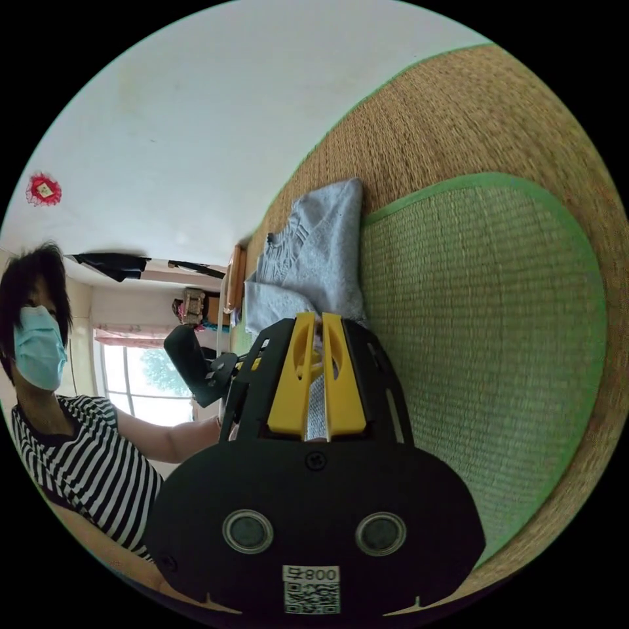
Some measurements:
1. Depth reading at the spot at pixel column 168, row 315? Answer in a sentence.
From the look of it, the spot at pixel column 168, row 315 is 2278 mm from the camera.
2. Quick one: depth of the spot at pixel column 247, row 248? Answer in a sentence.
Relative to the camera, the spot at pixel column 247, row 248 sits at a depth of 757 mm.
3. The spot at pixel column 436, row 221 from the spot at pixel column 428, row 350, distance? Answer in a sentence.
Taking depth into account, the spot at pixel column 436, row 221 and the spot at pixel column 428, row 350 are 95 mm apart.
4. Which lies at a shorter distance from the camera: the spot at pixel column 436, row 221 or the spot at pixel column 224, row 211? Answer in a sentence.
Between the spot at pixel column 436, row 221 and the spot at pixel column 224, row 211, the one more in the foreground is the spot at pixel column 436, row 221.
